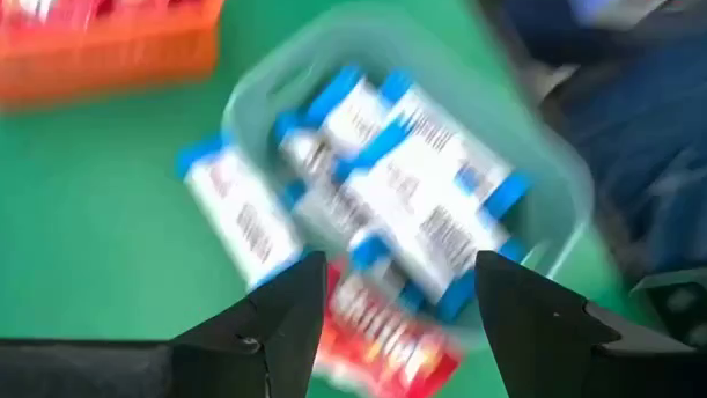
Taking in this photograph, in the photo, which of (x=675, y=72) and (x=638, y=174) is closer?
(x=638, y=174)

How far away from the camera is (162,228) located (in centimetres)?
20.0

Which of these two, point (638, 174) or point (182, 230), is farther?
point (638, 174)

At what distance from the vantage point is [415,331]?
0.586ft

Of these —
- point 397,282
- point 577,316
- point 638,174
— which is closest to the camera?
point 577,316

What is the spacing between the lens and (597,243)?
230mm

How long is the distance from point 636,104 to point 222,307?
43.9 cm

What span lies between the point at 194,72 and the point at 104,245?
11.4cm

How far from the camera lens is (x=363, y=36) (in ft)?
0.638

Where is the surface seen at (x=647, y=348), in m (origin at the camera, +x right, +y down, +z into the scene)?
(0.043, 0.022, 0.054)

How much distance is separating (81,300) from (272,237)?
0.098m

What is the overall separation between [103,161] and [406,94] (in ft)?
0.570

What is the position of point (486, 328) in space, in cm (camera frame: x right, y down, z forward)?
(3.4, 3.3, 9.4)

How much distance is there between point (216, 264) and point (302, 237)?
0.048 m

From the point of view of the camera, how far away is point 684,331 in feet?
0.615

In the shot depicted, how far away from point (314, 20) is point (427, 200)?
0.158m

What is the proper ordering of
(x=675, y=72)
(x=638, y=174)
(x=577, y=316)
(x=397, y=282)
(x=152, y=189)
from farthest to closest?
(x=675, y=72) → (x=638, y=174) → (x=152, y=189) → (x=397, y=282) → (x=577, y=316)

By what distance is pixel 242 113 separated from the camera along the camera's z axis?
0.568 ft

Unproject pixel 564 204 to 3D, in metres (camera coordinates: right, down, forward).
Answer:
(0.097, 0.002, 0.172)

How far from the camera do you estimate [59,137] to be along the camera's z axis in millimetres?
210

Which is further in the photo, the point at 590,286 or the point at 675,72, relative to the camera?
the point at 675,72

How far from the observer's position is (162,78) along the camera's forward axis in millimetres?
228

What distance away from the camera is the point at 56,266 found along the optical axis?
0.187m
